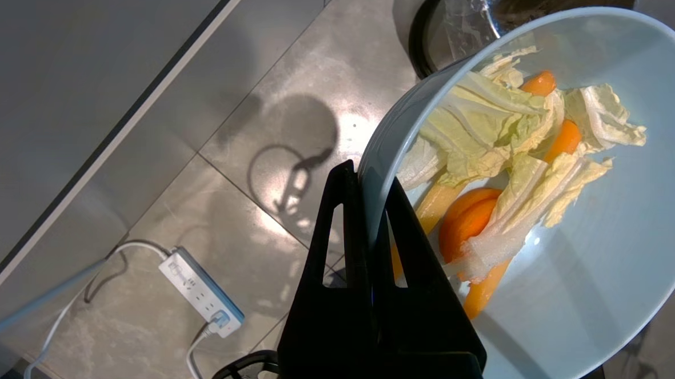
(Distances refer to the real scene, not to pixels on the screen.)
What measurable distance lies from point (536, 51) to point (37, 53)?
0.22 metres

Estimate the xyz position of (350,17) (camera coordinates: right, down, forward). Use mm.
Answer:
(25, -336, 726)

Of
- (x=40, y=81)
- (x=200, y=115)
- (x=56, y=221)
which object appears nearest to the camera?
(x=40, y=81)

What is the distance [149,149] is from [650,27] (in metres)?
0.46

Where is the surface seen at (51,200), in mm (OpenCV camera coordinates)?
(-246, 9, 311)

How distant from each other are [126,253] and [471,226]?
0.83 meters

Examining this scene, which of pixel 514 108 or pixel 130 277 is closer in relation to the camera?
pixel 514 108

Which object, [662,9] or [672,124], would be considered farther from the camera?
[662,9]

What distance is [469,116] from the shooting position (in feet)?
0.36

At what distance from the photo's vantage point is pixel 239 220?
78.2 cm

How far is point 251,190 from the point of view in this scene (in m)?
0.77

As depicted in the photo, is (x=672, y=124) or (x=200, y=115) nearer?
(x=672, y=124)

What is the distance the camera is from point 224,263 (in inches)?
31.38

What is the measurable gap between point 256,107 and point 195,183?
20.4 cm

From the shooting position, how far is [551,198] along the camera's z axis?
0.12m

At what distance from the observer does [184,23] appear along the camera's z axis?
0.916ft

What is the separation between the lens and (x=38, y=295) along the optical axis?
1.619ft

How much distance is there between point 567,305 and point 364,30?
674 millimetres

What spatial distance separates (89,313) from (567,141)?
0.96 m

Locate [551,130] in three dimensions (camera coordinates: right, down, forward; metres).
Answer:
(0.070, -0.019, 0.122)

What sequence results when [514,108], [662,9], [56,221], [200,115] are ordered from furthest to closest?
1. [662,9]
2. [200,115]
3. [56,221]
4. [514,108]

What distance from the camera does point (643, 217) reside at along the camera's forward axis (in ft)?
0.49

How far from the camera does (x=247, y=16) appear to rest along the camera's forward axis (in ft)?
1.24
